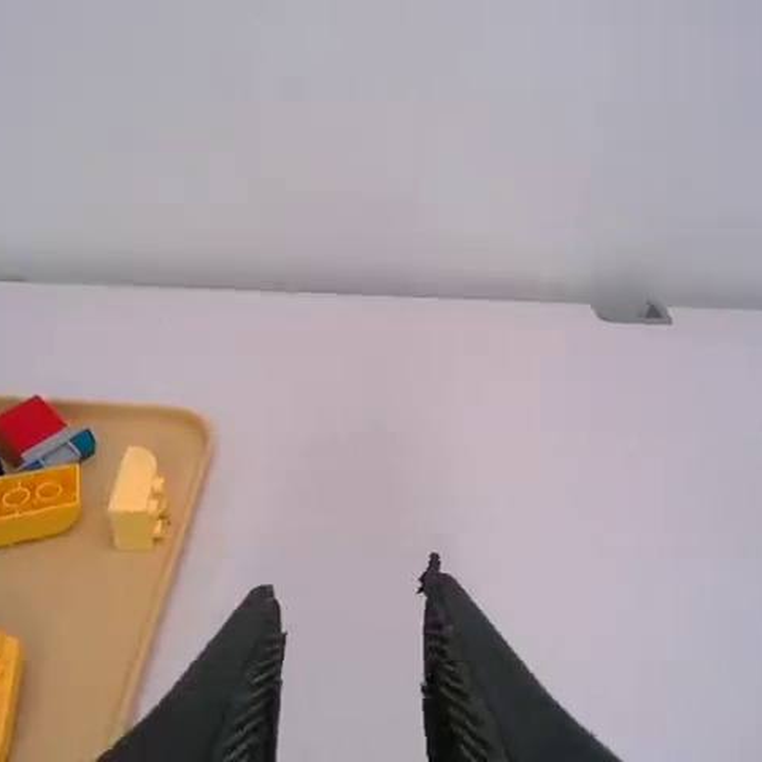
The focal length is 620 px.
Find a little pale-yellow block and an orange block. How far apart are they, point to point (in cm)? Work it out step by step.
Little pale-yellow block: at (132, 499), depth ≈ 31.7 cm
Orange block: at (18, 508), depth ≈ 32.4 cm
Gap in the image plane ≈ 6.4 cm
Depth gap = 32.4 − 31.7 = 0.7 cm
Total distance = √(gap in the image plane² + depth gap²) = √(6.4² + 0.7²) = 6.4 cm
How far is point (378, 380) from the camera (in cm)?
46.1
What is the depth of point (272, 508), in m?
0.360
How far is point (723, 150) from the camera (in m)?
0.505
